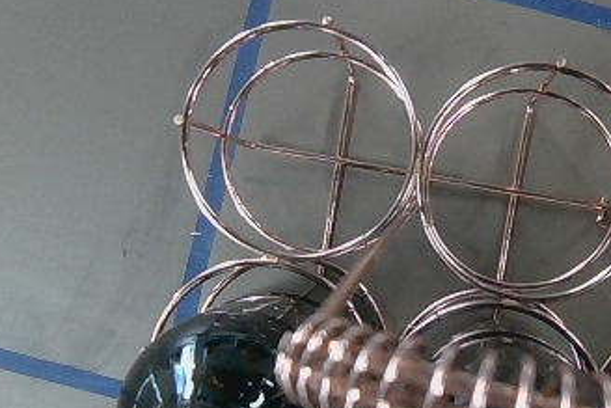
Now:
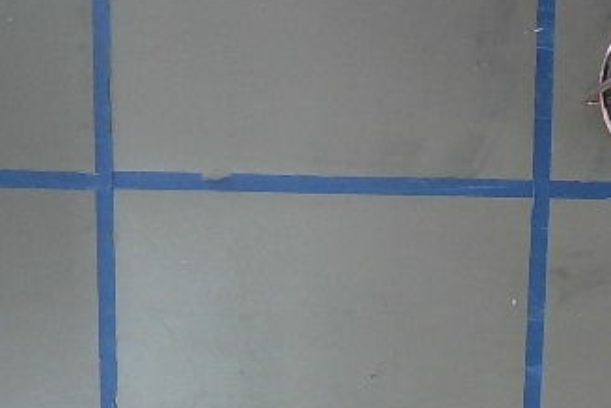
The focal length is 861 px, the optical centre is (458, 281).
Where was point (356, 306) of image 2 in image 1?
out of view
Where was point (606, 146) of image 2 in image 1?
hidden
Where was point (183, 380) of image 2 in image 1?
out of view
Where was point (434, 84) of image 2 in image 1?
[73, 264]
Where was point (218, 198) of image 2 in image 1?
out of view
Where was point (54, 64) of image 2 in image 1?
out of view
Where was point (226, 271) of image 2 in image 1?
out of view
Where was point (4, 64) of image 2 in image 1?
out of view
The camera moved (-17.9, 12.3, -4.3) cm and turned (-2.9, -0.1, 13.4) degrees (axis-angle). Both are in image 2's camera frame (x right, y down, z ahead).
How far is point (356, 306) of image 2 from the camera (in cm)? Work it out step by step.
In image 1: out of view, so can't triangulate
Depth by eye ≈ 49.1 cm
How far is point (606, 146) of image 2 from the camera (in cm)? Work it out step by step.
In image 1: hidden, so can't triangulate
Depth by eye ≈ 48.0 cm
